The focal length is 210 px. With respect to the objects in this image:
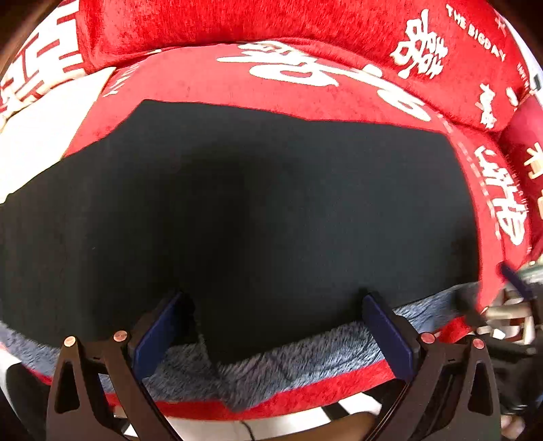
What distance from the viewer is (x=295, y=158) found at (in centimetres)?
12.2

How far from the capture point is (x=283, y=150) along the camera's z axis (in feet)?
0.402

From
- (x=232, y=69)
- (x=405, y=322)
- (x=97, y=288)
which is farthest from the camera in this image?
(x=232, y=69)

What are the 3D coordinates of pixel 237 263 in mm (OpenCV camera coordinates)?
(-19, 16, 109)

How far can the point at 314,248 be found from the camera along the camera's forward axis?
0.113m

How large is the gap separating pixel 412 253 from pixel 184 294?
14.0cm

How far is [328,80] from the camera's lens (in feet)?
0.720

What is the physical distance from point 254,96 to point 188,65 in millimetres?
136

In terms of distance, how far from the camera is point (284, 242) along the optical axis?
113 mm

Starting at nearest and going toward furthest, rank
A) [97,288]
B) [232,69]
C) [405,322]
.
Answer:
1. [405,322]
2. [97,288]
3. [232,69]

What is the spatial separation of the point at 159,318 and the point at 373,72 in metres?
0.439

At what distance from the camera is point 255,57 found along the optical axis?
228mm

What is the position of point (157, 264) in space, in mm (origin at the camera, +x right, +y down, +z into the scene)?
(-65, 19, 105)

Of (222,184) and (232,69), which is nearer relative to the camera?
(222,184)

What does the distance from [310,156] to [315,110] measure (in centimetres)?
9.7

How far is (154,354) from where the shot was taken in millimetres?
69

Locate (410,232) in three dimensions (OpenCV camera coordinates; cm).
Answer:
(9.3, 0.0, 12.1)

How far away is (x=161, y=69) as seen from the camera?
0.198 meters

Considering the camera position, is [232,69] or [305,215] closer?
[305,215]

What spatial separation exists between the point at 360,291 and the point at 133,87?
326 mm

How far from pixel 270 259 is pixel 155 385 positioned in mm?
109

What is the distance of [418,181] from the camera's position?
13.2 centimetres
